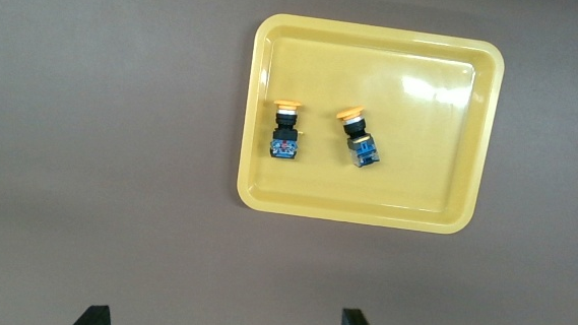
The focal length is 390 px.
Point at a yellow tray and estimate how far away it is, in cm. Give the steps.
Pixel: (437, 163)
Endpoints: (246, 109), (488, 140)
Size in the image = sqrt((488 - 246)**2 + (140 - 109)**2) = 244 px
Actual size ~ 33.4 cm
Distance = focal length * actual size / size in the image = 390 * 33.4 / 244 = 53.4 cm
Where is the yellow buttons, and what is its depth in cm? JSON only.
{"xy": [284, 131], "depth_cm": 53.1}
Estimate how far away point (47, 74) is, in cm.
54.9
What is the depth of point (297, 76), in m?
0.547
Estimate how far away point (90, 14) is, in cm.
53.6
